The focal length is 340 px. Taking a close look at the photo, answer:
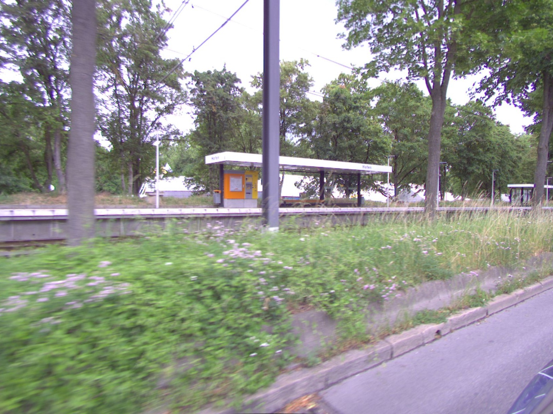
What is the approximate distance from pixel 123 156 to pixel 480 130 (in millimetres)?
36279

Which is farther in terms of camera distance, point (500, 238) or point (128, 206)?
point (128, 206)

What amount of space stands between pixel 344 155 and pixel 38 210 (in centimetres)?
2525

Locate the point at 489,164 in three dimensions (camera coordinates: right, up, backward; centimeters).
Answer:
(2648, 509, -4292)

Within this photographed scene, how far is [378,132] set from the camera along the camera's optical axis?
28.3m

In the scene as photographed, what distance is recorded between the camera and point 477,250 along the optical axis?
622cm

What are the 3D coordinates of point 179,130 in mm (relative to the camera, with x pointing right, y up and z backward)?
(-6808, 5181, -23999)

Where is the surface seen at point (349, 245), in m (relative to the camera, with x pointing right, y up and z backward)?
(1.03, -0.53, -4.87)

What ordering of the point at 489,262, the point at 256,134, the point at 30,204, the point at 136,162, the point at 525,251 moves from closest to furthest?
the point at 489,262 → the point at 525,251 → the point at 30,204 → the point at 136,162 → the point at 256,134

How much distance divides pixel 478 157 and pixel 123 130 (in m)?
35.8

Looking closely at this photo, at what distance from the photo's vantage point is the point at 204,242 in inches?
192

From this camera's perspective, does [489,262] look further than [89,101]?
Yes

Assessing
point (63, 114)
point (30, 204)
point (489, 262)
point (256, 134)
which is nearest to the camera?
point (489, 262)

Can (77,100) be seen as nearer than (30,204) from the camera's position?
Yes

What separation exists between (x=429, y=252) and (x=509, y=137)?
4734cm

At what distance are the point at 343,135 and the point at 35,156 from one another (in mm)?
23320

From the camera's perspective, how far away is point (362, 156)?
3043cm

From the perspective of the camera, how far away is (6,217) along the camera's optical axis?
2679 mm

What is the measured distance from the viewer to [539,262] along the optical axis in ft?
21.5

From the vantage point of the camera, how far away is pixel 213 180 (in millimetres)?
22119

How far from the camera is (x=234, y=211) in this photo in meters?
16.9

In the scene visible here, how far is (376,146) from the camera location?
2932 cm

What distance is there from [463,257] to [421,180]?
36858 mm
